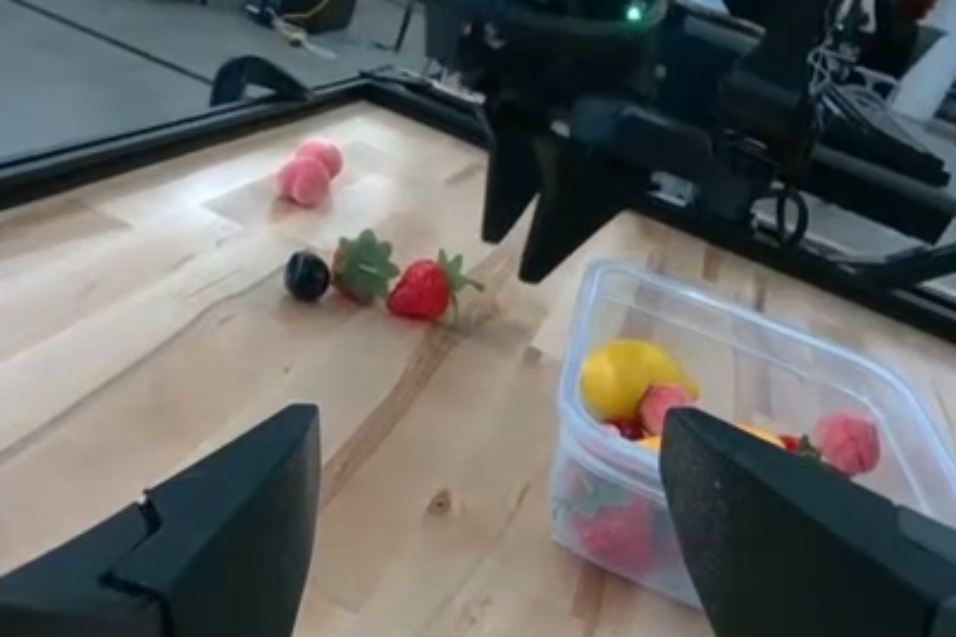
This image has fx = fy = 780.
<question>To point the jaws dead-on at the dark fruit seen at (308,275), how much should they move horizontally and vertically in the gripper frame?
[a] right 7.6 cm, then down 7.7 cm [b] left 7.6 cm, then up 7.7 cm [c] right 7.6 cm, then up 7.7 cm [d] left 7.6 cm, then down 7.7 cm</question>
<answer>[d]</answer>
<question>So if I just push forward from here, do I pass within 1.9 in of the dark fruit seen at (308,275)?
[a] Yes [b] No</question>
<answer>[b]</answer>
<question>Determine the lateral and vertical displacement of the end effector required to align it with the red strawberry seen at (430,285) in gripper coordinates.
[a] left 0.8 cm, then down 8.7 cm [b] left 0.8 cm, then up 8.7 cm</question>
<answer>[a]</answer>
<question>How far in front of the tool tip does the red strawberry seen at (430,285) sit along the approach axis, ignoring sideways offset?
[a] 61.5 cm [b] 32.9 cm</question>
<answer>[b]</answer>
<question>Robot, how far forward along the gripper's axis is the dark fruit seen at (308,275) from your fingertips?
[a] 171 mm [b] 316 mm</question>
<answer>[b]</answer>
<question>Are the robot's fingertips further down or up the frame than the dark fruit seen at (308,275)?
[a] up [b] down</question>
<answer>[b]</answer>
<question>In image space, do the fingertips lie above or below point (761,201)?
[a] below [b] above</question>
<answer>[a]</answer>
